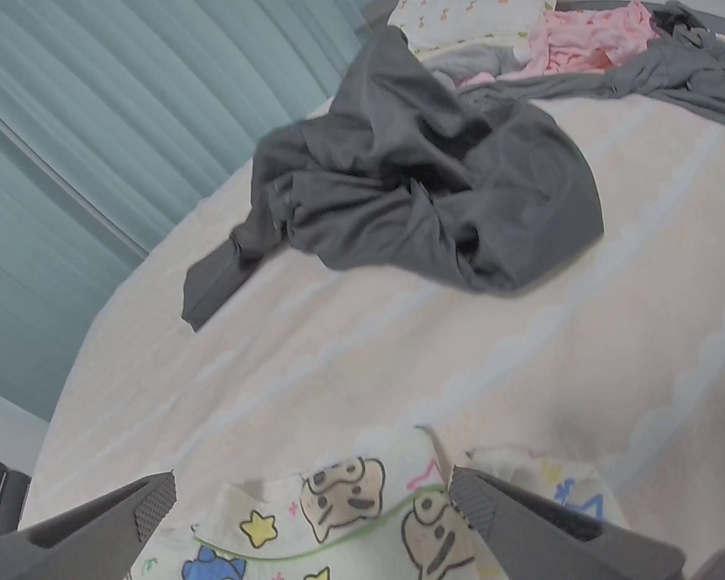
What's the depth to the spot at pixel (171,94)? Roughly is fine.
100 centimetres
Is the distance from the camera to the spot at pixel (474,491) smaller than the distance from the camera to the spot at pixel (496,218)?
yep
So how far away from us is the spot at pixel (393,360) in this picture? Roughly is fine.
18 centimetres
Give me the depth of the spot at pixel (167,71). Roughly is fine.
95 centimetres
What's the camera-distance offset of the spot at pixel (65,456) beyond the spot at pixel (232,452)? Roughly is fine.
15 centimetres
I'm wondering how far the spot at pixel (474,491) is from the spot at pixel (393,360). Roughly is fine.
10 centimetres
In three-dimensional space, how far apart are the spot at pixel (232,452) and the spot at pixel (65,456)? Roughly is fine.
54 centimetres
